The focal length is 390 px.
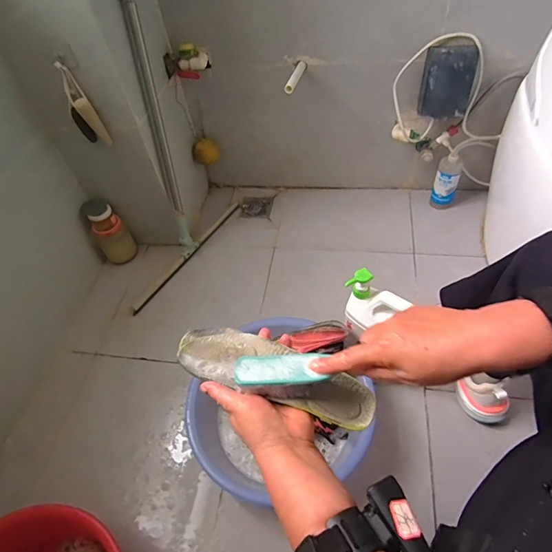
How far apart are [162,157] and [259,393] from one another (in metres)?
0.767

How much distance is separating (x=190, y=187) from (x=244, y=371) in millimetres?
851

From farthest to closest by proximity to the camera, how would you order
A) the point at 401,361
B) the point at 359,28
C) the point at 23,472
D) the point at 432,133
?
the point at 432,133, the point at 359,28, the point at 23,472, the point at 401,361

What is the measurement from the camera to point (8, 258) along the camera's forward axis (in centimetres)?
88.4

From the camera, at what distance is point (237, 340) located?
0.481 m

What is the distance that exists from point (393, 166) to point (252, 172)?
1.480 feet

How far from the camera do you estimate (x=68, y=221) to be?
1.013m

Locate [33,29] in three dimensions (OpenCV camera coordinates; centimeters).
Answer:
(-46.6, -47.4, 75.2)

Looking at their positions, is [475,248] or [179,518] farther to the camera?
[475,248]

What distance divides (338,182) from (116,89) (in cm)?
71.3

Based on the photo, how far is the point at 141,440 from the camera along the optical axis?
0.861 metres

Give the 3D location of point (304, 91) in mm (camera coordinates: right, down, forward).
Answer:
(76, -492, 1042)

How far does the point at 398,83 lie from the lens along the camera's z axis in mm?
1012

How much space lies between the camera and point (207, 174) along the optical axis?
132.2cm

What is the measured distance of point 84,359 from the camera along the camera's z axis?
3.223 ft

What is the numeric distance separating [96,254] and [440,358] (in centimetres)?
104.3

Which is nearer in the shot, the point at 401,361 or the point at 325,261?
the point at 401,361

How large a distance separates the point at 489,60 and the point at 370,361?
927 mm

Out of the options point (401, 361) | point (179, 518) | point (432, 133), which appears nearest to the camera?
point (401, 361)

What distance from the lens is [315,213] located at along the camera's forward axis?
120.6cm

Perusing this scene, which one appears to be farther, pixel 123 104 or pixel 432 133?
pixel 432 133

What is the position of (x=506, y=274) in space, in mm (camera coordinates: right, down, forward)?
(316, -1, 535)

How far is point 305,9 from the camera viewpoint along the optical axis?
925 mm
